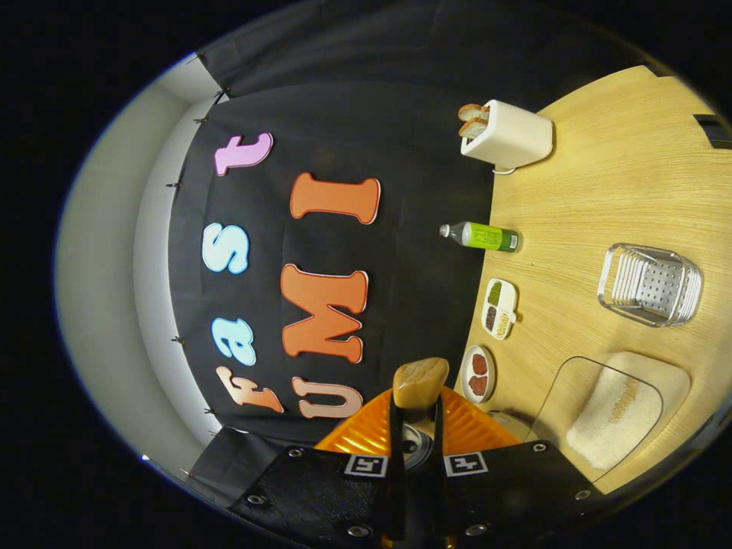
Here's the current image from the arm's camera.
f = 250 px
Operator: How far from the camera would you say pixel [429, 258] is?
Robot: roughly 77.6 centimetres
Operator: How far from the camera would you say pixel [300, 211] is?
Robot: roughly 77.5 centimetres
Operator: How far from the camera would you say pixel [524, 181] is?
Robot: roughly 47.7 centimetres
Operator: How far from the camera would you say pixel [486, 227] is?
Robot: roughly 49.9 centimetres
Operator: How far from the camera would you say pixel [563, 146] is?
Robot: roughly 30.1 centimetres
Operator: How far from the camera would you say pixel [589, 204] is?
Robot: roughly 26.3 centimetres
